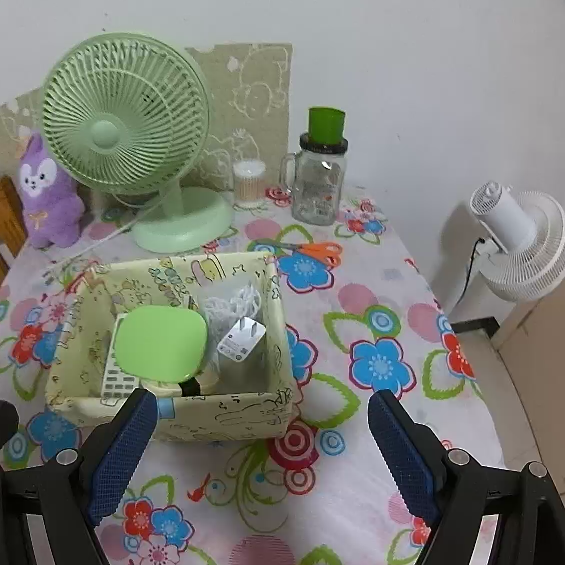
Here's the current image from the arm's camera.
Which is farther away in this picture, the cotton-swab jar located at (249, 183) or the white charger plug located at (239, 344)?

cotton-swab jar

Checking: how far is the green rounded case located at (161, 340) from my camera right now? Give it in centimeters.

27.5

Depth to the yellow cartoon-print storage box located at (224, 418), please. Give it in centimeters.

21.3

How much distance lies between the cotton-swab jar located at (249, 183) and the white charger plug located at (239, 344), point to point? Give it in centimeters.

31.4

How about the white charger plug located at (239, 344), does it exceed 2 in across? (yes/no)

No.

